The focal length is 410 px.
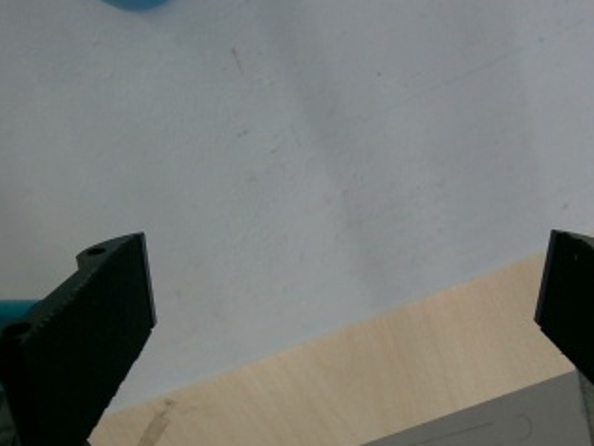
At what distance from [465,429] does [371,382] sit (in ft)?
4.100

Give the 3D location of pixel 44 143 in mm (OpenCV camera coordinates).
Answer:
(-149, -47, 243)

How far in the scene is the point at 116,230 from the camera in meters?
0.260

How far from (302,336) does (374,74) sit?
0.175 meters

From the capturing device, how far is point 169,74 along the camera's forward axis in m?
0.232

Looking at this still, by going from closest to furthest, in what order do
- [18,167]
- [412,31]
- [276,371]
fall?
[412,31], [18,167], [276,371]

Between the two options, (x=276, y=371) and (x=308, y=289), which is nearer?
(x=308, y=289)

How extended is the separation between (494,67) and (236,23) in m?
0.147

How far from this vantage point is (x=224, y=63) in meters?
0.231

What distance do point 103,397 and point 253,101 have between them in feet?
0.619

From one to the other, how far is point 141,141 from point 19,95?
0.072m

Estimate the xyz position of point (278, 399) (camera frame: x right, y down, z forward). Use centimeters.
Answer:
(-1.5, 13.8, 32.3)

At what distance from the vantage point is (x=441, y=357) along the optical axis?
0.315m

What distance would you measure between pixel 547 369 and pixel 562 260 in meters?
0.289

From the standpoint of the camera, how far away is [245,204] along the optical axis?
0.255 meters

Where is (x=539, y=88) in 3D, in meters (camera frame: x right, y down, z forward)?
(0.141, -0.078, 0.236)

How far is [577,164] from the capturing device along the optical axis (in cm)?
25.0

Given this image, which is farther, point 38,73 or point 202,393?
point 202,393

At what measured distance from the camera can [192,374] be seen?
29.3 centimetres

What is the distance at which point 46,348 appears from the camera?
63 mm

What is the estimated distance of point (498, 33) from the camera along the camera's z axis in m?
0.227

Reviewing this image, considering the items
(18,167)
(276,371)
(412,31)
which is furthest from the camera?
(276,371)

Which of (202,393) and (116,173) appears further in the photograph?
(202,393)
